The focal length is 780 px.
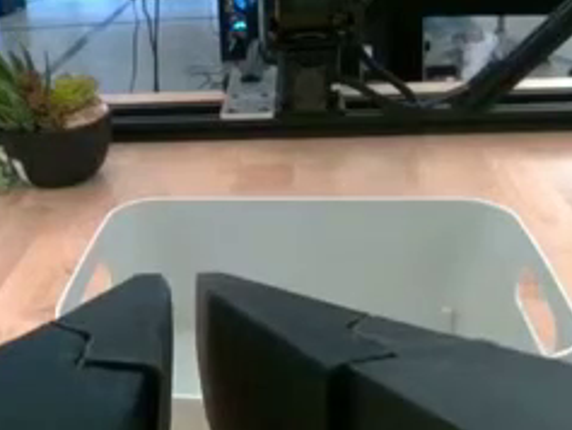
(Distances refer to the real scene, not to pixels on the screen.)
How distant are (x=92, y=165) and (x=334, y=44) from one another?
9.78 inches

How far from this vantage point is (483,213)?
0.40m

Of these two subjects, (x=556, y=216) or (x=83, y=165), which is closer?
(x=556, y=216)

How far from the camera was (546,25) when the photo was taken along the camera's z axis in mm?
733

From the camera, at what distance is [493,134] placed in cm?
74.7

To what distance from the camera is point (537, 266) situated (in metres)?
0.36

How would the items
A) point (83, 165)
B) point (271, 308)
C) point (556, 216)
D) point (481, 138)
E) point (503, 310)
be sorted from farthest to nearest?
1. point (481, 138)
2. point (83, 165)
3. point (556, 216)
4. point (503, 310)
5. point (271, 308)

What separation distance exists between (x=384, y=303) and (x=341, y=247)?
37 mm

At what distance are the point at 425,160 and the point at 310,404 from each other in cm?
63.1

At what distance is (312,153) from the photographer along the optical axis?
0.71 m

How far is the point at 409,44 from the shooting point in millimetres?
1272

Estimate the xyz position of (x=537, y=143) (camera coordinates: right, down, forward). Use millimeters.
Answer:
(203, -61, 717)

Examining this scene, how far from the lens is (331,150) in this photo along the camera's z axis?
0.72 meters

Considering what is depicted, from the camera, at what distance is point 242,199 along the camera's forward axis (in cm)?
41.2

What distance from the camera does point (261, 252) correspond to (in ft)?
1.38

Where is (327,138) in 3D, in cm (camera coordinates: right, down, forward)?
(3.4, -7.1, 74.7)

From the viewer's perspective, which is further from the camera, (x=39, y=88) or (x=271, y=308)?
(x=39, y=88)

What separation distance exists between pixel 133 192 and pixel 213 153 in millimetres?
107

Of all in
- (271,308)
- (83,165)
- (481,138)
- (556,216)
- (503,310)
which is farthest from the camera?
(481,138)

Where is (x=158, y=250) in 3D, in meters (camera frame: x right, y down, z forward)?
(-0.068, 0.019, 0.415)

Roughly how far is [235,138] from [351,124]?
10.7cm

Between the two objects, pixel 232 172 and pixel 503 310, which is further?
pixel 232 172

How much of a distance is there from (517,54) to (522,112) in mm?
51
